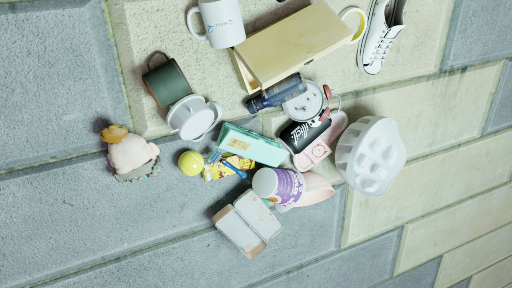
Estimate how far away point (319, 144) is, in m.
1.071
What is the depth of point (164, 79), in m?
0.764
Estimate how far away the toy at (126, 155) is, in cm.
84.6
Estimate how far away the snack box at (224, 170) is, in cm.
101.0
